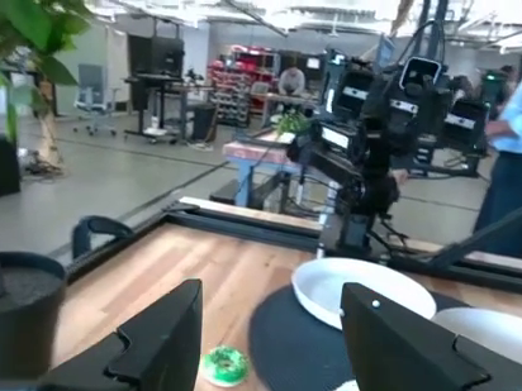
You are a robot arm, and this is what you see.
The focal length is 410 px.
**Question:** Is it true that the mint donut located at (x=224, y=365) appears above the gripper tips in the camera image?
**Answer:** No

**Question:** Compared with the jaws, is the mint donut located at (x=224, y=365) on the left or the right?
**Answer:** left

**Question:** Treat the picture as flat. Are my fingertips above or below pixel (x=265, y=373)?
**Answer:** Above

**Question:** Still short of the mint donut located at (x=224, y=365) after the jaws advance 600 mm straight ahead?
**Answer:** No

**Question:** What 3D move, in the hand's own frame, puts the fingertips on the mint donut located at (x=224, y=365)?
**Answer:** 30 mm left; 214 mm down; 249 mm forward

